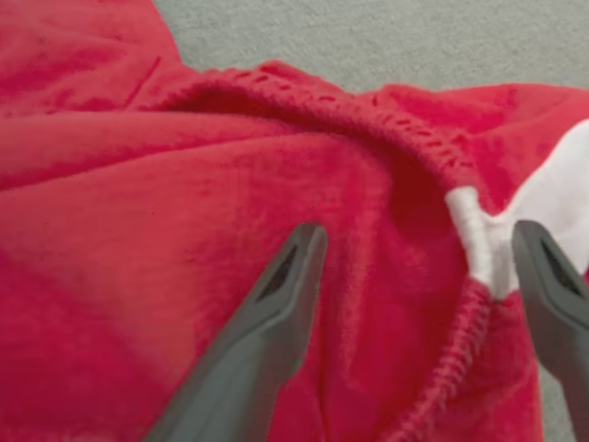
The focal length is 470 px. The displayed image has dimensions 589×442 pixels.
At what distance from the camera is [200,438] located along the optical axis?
69 millimetres

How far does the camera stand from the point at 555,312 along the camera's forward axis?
2.84 inches

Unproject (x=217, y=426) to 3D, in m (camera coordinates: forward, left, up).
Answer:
(0.071, 0.010, -0.028)

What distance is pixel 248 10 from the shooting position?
180 millimetres

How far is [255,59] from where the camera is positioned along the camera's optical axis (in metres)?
0.163

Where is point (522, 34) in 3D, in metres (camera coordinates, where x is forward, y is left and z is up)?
(0.187, -0.100, 0.083)

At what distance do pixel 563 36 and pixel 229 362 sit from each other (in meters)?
0.205

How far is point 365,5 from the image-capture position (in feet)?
0.612

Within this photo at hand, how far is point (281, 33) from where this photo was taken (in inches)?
6.75

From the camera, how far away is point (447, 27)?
18.3 centimetres

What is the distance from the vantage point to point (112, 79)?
137mm

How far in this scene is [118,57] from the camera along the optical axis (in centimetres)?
14.3

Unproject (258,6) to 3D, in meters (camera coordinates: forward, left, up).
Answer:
(0.182, 0.015, 0.084)
